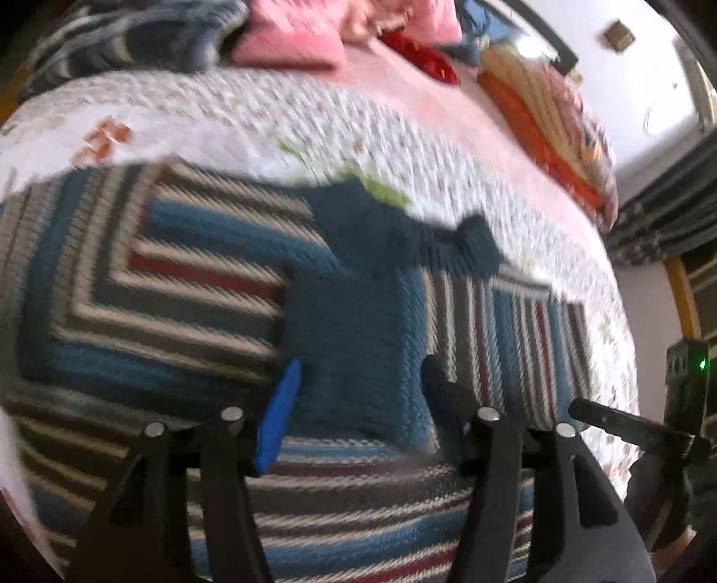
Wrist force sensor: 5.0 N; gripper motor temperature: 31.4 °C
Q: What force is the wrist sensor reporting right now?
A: The wrist force sensor is reporting 5.0 N.
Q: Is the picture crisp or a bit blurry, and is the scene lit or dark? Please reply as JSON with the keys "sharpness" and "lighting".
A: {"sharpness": "a bit blurry", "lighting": "lit"}
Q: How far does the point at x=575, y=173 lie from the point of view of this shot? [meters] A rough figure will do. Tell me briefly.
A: Looks like 0.55m.
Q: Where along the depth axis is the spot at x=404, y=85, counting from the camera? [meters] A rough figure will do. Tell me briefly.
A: Roughly 0.39m from the viewpoint.
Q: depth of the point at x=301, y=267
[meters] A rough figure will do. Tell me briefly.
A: Roughly 0.16m.
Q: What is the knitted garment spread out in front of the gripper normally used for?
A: It is normally worn on the upper body to keep warm.
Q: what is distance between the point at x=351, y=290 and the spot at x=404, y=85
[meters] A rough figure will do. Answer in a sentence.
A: The distance is about 0.43m.
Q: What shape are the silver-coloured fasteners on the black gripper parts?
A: Small and round
